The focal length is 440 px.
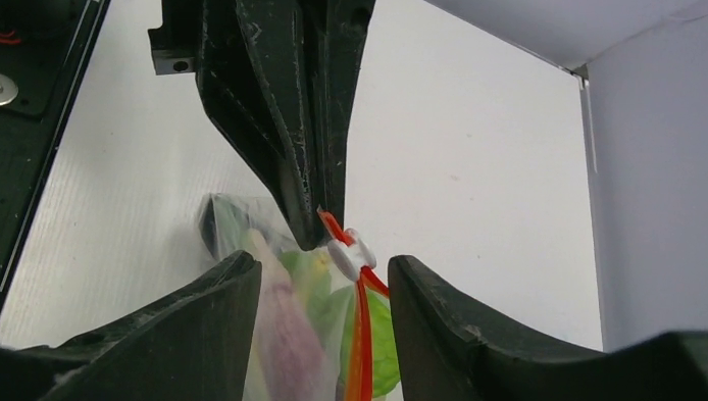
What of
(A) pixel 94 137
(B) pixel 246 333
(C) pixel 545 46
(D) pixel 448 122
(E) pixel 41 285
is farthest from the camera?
(C) pixel 545 46

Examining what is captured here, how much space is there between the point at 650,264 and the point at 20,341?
0.74m

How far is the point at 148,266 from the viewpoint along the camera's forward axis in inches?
14.79

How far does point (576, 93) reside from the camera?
76.0 centimetres

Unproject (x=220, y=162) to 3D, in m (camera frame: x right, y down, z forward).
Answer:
(-0.133, -0.038, 0.432)

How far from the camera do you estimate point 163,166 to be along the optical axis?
40.5 cm

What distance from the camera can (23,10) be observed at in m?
0.34

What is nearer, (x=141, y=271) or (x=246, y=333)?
(x=246, y=333)

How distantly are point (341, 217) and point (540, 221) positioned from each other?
21.23 inches

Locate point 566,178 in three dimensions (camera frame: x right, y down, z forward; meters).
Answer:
(0.322, -0.034, 0.684)

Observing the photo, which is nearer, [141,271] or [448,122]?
[141,271]

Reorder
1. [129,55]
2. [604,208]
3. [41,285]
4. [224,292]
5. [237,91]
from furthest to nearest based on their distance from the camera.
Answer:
[604,208], [129,55], [41,285], [237,91], [224,292]

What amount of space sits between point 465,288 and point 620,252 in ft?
1.00

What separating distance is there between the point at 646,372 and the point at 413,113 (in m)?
0.55

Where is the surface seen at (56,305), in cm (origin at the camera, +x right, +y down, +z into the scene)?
(-23.9, 8.4, 33.6)

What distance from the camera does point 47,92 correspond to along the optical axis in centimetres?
36.8

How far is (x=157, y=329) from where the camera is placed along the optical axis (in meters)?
0.08

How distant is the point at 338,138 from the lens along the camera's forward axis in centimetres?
15.3

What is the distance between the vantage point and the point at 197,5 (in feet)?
0.51

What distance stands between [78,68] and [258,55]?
0.35 meters

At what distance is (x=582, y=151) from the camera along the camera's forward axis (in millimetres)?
721

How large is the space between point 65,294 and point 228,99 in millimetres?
277

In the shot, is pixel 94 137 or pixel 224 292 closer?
pixel 224 292
